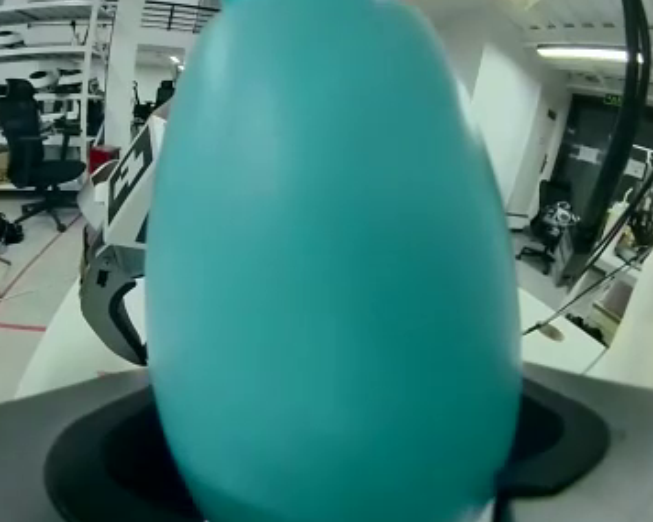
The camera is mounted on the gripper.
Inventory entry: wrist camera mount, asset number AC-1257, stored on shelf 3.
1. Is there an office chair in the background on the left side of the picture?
Yes, there is a dark office chair on the left.
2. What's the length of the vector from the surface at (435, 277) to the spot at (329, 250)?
20 mm.
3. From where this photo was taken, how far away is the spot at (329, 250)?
47 mm.
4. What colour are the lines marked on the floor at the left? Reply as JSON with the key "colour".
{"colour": "red"}
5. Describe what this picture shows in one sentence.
A large, smooth teal rounded object fills the middle of a close-up view, with a white table, part of a robotic device and a workshop-like room with chairs and shelves behind it.
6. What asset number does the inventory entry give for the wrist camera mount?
The asset number is AC-1257.
